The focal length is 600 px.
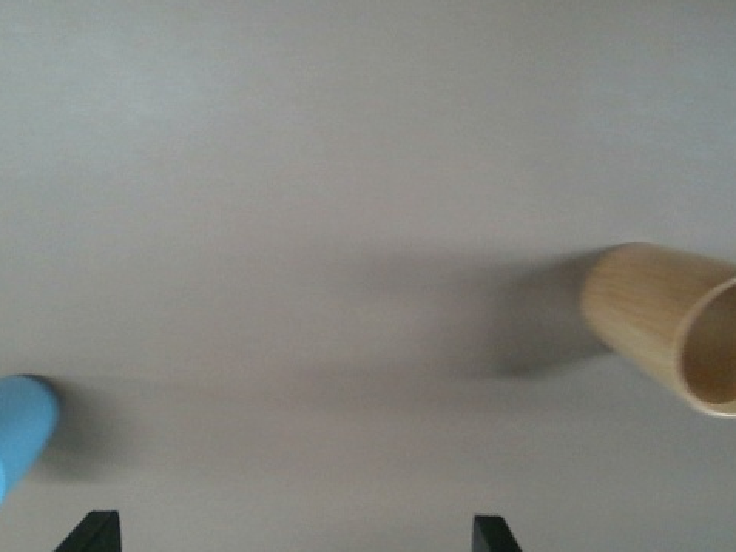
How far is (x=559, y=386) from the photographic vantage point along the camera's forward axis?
1.504 ft

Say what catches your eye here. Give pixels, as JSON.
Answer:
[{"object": "wooden cup", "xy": [707, 327]}]

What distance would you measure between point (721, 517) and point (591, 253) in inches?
9.98

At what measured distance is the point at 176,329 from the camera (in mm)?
434

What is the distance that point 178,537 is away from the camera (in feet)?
1.528

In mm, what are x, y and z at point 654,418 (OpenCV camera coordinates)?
(224, 112, 467)

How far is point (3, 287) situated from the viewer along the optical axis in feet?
1.383

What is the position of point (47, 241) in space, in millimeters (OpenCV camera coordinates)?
(-229, -25, 417)

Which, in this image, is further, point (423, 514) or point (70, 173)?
point (423, 514)

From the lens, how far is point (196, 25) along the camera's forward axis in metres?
0.397

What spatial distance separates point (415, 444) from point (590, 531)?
0.166 metres

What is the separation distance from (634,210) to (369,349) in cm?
21.5

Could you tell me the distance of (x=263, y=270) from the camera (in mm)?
429

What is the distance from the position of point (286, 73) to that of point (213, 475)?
305mm

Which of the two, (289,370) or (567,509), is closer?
(289,370)

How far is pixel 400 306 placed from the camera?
44.0 centimetres

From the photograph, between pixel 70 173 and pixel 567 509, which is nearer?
pixel 70 173

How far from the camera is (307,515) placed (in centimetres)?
46.8
